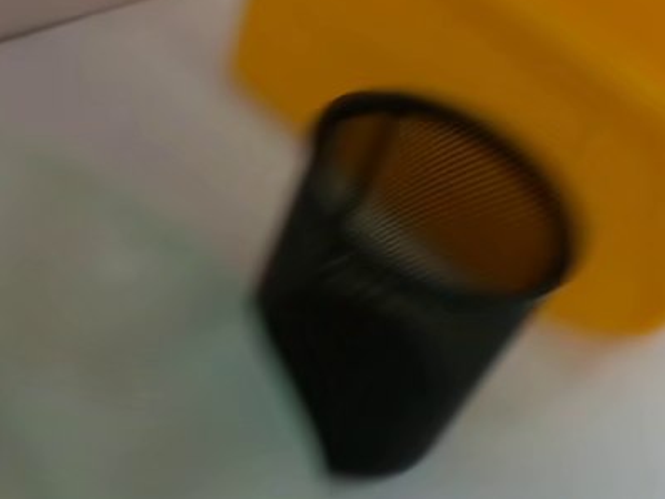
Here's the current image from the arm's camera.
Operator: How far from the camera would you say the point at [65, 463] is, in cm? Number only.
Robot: 30.3
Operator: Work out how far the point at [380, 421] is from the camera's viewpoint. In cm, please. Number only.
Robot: 31.7
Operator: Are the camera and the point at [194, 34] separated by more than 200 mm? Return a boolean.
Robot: true
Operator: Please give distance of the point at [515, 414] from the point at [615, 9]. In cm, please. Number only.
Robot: 19.6
